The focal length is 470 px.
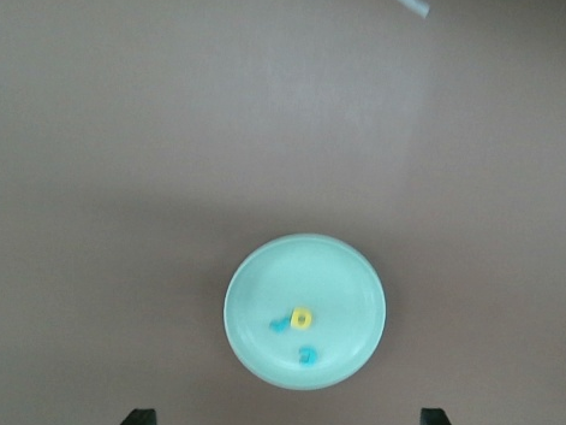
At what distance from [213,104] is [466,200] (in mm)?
326

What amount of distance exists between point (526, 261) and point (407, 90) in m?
0.27

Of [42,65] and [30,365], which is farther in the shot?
[30,365]

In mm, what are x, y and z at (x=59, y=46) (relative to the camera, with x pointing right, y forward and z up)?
(-246, 547, 183)

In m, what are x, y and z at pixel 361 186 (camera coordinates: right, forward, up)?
(0.095, 0.564, 0.032)

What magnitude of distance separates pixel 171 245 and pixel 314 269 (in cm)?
17.8

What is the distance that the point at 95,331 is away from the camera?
0.60 metres

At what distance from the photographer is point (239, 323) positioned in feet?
1.89

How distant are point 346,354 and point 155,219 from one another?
291 millimetres

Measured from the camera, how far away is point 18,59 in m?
0.55

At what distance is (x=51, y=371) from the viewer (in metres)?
0.61

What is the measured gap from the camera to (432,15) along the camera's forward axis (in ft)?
1.74

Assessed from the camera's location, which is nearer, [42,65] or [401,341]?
[42,65]

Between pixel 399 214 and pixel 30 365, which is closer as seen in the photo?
pixel 399 214

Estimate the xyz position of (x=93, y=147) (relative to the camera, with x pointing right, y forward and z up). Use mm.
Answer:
(-219, 563, 74)

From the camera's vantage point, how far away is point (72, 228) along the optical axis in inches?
22.75

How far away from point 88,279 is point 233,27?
0.35 m

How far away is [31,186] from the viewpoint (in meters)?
0.57

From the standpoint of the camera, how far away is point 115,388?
610mm

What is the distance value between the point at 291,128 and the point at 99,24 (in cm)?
23.8

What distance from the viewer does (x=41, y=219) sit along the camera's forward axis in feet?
1.89
